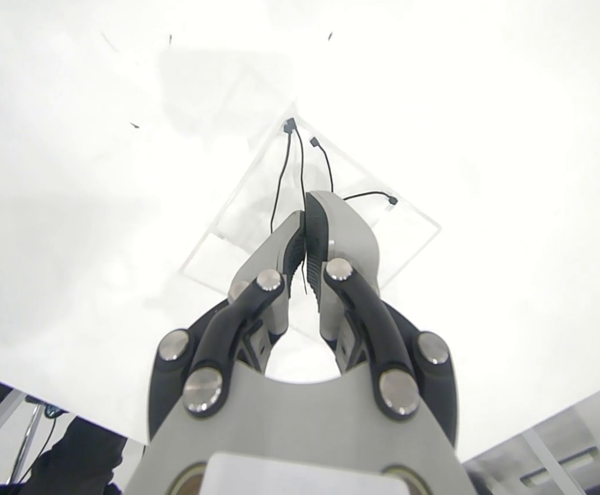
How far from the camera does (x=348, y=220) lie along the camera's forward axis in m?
0.107

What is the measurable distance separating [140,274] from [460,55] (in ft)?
0.763

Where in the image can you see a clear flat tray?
(411, 237)

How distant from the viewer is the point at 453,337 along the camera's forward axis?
0.227m

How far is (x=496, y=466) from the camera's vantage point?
1.831 metres

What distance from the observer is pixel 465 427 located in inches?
11.61

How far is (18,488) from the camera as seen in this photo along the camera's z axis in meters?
0.739

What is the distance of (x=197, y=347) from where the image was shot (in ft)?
0.260

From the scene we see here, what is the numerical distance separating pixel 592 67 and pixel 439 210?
0.108 metres

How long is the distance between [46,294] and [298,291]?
0.171 metres

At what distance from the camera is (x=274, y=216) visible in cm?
16.3

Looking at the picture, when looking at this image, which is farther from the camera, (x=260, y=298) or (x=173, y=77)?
(x=173, y=77)

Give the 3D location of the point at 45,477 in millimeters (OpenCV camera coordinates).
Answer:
(-552, 487, 657)

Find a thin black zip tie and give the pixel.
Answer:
(303, 171)

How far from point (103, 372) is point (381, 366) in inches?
9.73

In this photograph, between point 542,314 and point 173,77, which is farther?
point 542,314

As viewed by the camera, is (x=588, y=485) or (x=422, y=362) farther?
(x=588, y=485)

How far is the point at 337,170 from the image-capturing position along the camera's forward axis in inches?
5.85

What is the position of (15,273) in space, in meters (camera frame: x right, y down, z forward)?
(-0.184, 0.014, 0.176)
